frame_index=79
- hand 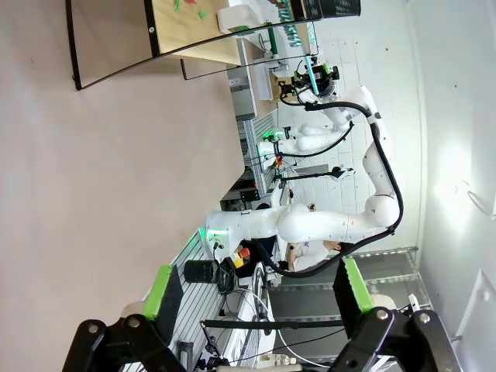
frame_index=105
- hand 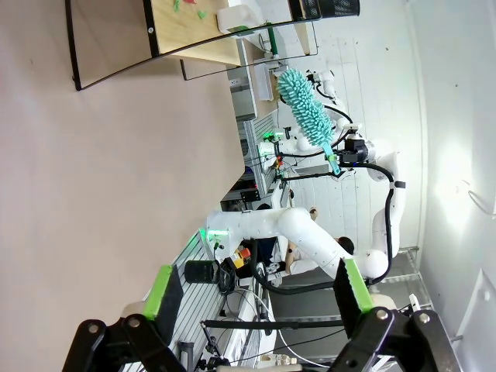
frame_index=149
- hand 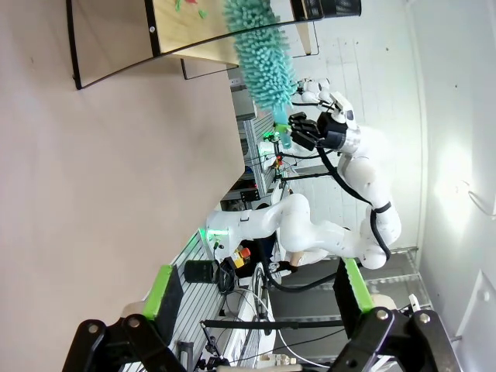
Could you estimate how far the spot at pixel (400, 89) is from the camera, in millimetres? 2833 millimetres
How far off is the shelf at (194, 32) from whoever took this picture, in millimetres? 400 millimetres
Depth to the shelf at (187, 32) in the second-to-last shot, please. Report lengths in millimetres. 380 millimetres
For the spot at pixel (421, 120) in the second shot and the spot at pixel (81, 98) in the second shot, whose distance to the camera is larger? the spot at pixel (421, 120) in the second shot
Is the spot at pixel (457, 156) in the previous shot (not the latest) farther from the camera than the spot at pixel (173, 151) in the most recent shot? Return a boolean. true
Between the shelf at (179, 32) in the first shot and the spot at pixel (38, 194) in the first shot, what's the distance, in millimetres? 293 millimetres
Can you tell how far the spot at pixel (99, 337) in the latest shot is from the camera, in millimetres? 81 millimetres
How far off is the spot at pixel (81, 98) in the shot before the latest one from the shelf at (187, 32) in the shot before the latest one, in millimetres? 193 millimetres
